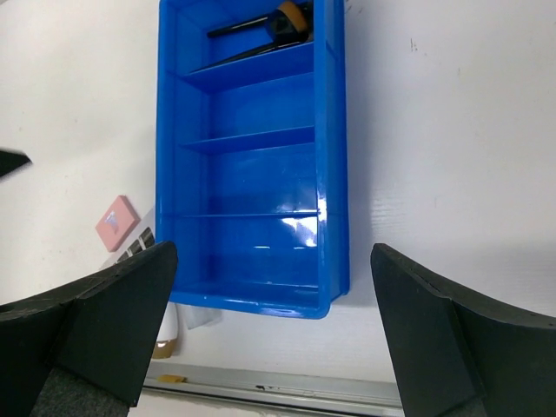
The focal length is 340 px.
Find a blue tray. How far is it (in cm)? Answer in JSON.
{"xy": [252, 171], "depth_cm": 41.2}
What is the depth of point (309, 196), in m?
0.379
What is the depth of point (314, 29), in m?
0.302
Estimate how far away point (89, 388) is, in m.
0.088
